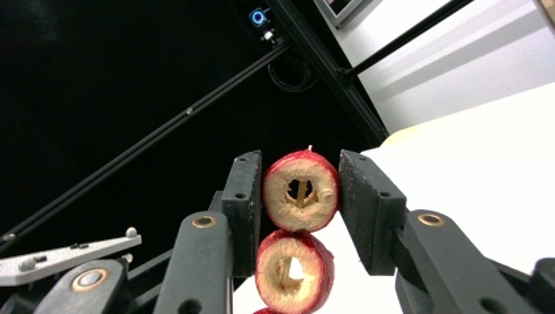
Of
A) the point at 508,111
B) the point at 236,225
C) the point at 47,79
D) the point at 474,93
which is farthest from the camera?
the point at 474,93

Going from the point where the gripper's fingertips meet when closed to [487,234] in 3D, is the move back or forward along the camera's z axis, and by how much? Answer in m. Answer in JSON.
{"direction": "forward", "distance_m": 0.117}

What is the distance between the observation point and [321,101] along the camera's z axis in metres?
1.438

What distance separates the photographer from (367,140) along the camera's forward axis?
1.412m

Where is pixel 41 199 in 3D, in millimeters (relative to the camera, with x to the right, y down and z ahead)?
(-806, 147, 965)

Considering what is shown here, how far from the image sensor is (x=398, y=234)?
6.9cm

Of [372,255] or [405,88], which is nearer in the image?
[372,255]

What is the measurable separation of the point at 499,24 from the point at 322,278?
1502 millimetres

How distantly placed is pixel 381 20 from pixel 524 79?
2.169 feet

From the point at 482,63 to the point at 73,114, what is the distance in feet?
5.518

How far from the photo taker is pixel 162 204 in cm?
111.6

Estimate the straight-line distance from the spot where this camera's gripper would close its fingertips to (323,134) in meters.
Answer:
1.354

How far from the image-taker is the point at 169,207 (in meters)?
1.124

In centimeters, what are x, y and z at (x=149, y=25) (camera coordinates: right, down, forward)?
(-51.5, -53.2, 114.6)

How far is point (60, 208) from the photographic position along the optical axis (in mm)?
961

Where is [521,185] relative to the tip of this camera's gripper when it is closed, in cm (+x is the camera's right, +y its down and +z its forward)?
(20.7, 1.9, 13.6)

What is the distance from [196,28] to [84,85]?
1.649ft

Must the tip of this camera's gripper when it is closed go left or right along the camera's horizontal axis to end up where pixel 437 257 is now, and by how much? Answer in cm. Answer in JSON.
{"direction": "right", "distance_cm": 2.2}

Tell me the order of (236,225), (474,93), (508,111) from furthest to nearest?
(474,93)
(508,111)
(236,225)

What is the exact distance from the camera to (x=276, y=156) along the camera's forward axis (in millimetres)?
1327

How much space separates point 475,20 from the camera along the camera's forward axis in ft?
3.921

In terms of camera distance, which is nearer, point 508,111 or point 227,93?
point 508,111

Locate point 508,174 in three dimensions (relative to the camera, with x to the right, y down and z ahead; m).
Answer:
(0.221, 0.017, 0.269)

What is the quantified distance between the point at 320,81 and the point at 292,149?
358mm

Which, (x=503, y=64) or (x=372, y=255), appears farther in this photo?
(x=503, y=64)

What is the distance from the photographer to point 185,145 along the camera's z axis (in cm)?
116.3

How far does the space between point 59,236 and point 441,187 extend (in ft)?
3.826
